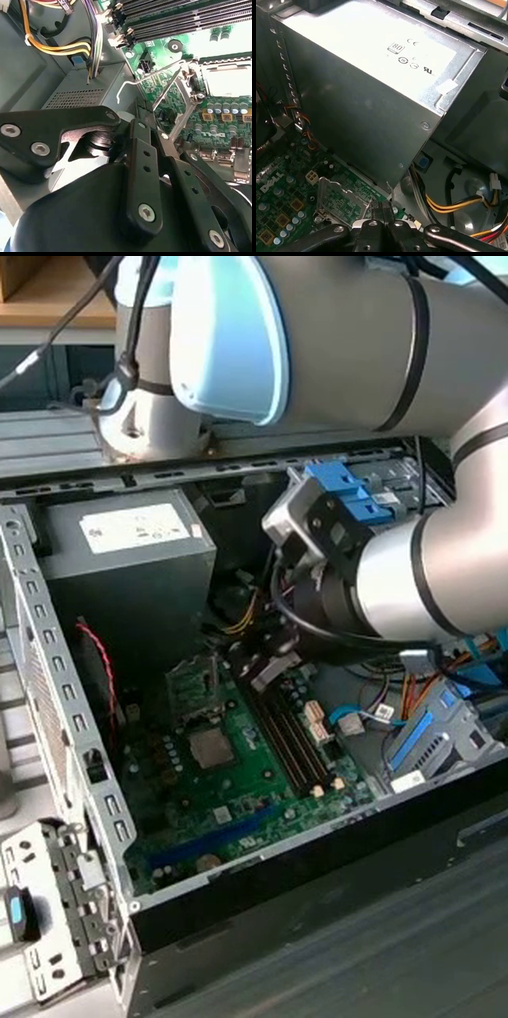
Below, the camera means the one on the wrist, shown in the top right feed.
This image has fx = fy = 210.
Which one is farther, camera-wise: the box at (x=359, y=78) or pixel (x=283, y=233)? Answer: pixel (x=283, y=233)
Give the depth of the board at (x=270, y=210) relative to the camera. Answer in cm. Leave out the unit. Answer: 19.9
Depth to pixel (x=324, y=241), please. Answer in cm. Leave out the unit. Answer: 9.1
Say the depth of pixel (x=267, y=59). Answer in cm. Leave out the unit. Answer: 17.7
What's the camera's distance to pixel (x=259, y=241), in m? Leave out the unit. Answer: 0.183
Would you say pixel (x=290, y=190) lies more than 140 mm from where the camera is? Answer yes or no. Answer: yes
